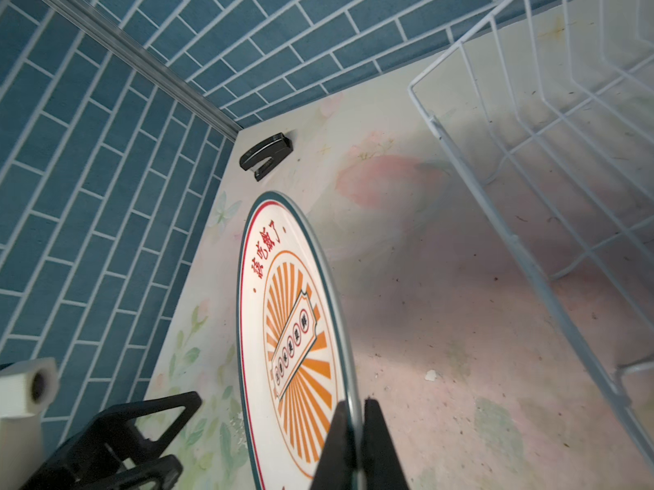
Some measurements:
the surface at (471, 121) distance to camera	320 mm
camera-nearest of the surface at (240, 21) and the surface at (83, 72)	The surface at (240, 21)
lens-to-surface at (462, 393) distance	233 mm
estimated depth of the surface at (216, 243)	620 mm
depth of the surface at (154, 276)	658 mm
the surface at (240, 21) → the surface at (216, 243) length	384 mm
